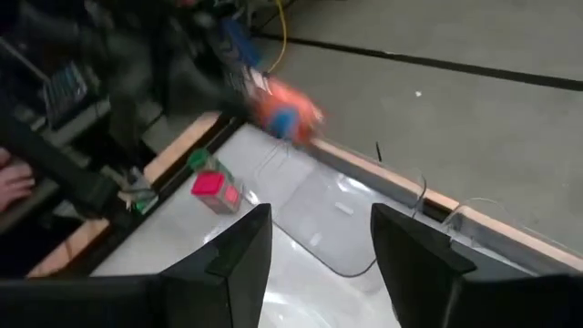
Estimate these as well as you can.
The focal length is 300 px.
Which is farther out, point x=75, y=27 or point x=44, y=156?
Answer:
point x=44, y=156
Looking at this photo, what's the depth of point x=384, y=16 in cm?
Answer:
249.3
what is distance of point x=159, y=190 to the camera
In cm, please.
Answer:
72.8
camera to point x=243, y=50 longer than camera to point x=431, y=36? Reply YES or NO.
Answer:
YES.
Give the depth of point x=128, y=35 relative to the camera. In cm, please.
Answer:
25.5
